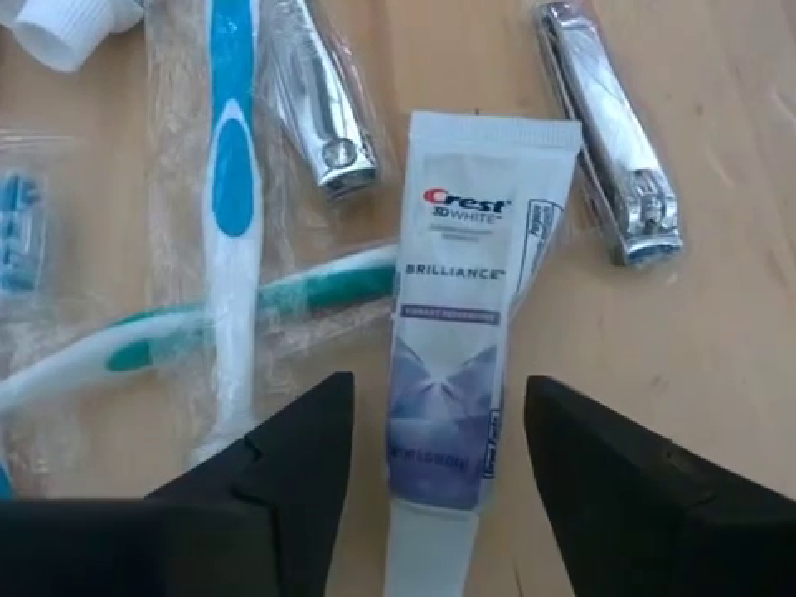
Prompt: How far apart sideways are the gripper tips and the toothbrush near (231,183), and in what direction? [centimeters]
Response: Approximately 4.9 cm to the left.

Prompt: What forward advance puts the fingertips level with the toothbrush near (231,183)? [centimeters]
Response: The toothbrush near (231,183): 2.8 cm.

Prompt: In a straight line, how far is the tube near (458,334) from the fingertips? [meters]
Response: Distance is 0.015 m.

